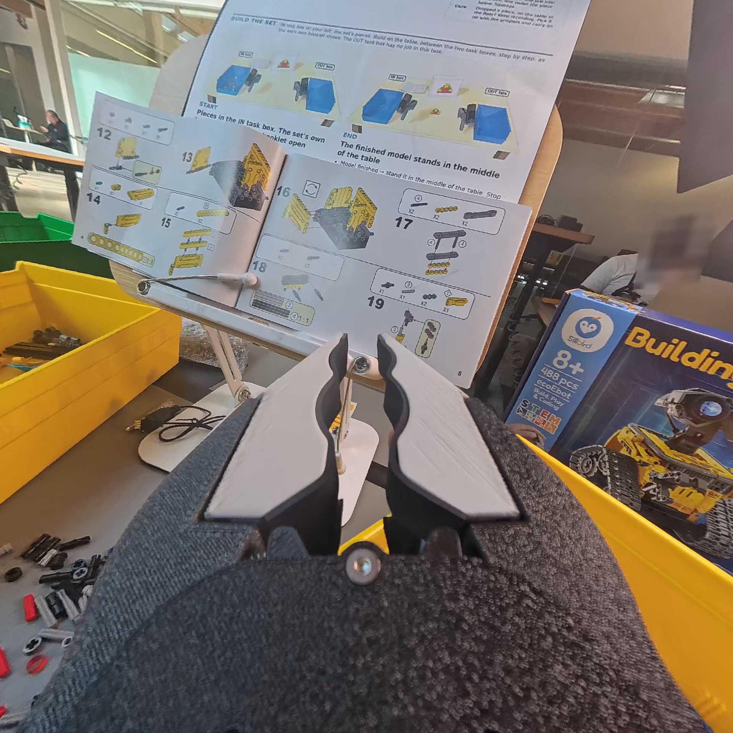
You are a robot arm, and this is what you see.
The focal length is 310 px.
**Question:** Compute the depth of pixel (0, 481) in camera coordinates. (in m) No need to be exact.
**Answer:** 0.23 m from the camera.

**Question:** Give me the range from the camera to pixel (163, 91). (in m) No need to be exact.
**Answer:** Close to 0.27 m.

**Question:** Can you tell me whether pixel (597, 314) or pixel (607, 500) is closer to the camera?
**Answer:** Pixel (607, 500) is the nearer one.

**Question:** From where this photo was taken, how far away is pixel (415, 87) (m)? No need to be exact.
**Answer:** Close to 0.22 m.

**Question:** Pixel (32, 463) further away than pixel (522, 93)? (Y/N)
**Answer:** Y

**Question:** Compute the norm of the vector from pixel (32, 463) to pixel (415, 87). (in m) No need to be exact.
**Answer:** 0.42 m or so.

